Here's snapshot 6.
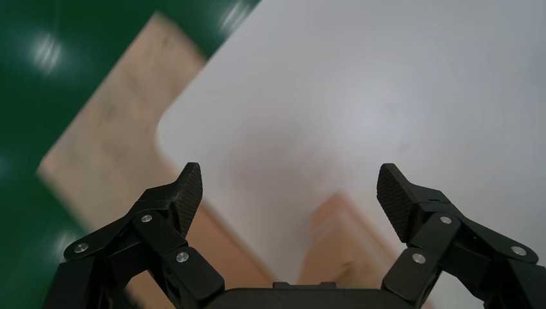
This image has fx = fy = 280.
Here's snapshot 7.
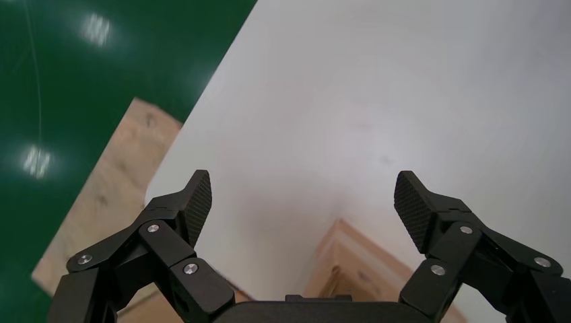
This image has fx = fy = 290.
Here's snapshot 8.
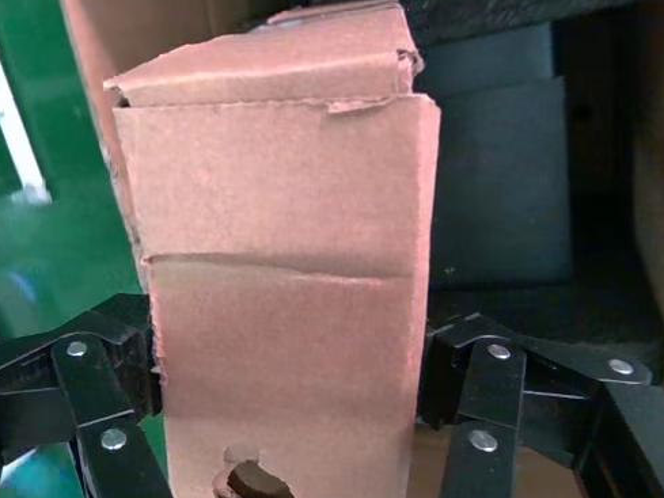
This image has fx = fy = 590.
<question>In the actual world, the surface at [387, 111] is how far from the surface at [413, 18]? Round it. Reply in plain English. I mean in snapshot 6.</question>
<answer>They're about 0.09 m apart.</answer>
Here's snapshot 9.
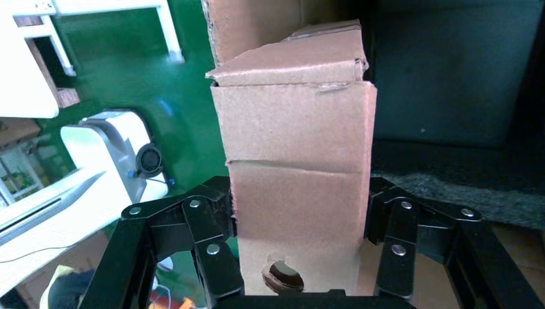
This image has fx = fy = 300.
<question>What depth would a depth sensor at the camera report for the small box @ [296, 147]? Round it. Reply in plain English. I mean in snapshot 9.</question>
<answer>I'd estimate 0.12 m.</answer>
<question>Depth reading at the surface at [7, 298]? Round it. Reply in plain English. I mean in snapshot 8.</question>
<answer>Roughly 1.64 m.</answer>
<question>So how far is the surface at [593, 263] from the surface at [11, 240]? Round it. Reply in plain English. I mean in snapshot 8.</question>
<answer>Approximately 1.52 m.</answer>
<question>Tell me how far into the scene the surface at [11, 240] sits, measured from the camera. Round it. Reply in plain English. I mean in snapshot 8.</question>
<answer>Somewhere near 1.56 m.</answer>
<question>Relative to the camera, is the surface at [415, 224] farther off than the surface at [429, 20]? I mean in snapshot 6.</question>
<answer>No</answer>
